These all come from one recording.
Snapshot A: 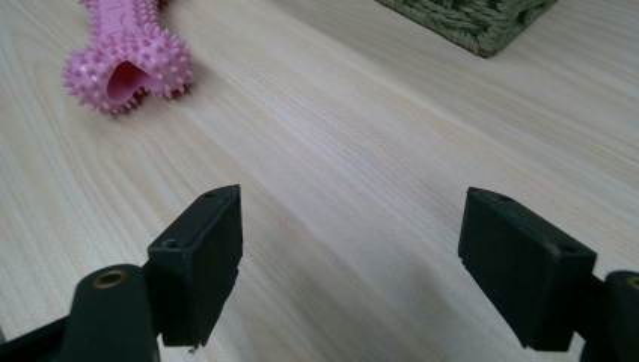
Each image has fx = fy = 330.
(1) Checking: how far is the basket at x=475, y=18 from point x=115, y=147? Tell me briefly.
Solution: Close to 18.9 centimeters.
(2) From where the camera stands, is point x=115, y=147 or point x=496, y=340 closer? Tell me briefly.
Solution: Closer: point x=496, y=340
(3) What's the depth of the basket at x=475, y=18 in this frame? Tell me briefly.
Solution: Approximately 16.1 centimeters.
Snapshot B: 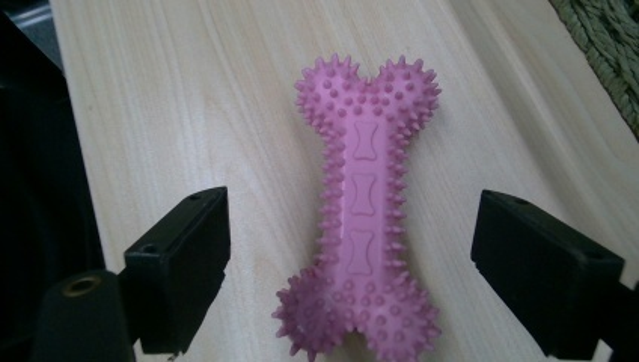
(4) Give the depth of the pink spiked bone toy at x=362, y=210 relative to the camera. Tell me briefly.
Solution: Depth: 11.9 centimeters.
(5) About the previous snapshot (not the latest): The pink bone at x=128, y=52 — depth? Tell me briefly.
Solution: Roughly 15.2 centimeters.
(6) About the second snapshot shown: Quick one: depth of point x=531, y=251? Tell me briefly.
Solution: 7.5 centimeters from the camera.
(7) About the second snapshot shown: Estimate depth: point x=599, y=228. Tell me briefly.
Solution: Roughly 13.6 centimeters.
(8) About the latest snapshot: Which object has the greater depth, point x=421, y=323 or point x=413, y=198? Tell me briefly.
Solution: point x=413, y=198
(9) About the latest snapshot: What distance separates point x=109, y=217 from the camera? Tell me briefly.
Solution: 15.6 centimeters, roughly.
